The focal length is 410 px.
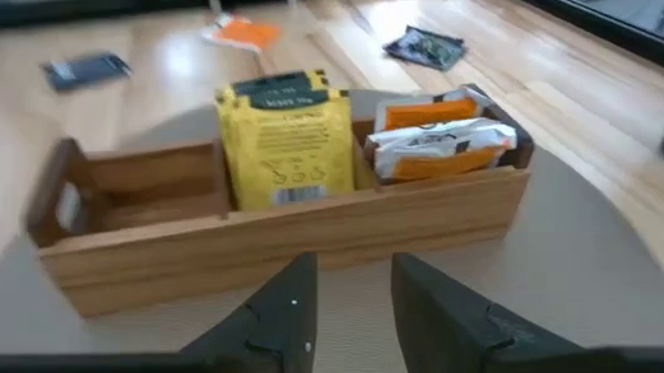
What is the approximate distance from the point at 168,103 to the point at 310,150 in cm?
20.8

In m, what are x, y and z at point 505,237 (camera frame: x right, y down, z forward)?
(0.104, 0.031, 0.250)

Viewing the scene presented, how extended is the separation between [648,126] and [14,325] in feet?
1.514

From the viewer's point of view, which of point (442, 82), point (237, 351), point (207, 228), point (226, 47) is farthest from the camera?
point (226, 47)

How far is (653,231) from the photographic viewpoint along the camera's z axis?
256 mm

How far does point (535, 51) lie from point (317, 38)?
242 millimetres

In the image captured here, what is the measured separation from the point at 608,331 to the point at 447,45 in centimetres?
34.1

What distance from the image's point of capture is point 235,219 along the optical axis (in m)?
0.194

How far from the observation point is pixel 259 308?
2.77 inches

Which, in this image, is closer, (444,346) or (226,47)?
(444,346)

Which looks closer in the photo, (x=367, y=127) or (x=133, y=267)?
(x=133, y=267)

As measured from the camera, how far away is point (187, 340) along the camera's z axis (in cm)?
19.8

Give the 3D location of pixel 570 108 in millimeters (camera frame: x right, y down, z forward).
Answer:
(208, -68, 368)

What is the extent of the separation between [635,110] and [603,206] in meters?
0.152

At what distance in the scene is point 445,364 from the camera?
2.88 inches

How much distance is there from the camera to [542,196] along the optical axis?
0.910 ft

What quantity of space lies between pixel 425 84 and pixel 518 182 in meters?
0.207

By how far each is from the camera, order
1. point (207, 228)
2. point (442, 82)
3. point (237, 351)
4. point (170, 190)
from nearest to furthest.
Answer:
1. point (237, 351)
2. point (207, 228)
3. point (170, 190)
4. point (442, 82)

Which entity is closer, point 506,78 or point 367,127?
point 367,127

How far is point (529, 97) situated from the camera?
15.11 inches

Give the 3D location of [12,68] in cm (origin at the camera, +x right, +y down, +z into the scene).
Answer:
(-34.8, -12.9, 43.8)

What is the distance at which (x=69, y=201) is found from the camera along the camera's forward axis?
0.203 metres

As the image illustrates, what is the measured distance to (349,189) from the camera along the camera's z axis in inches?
9.49
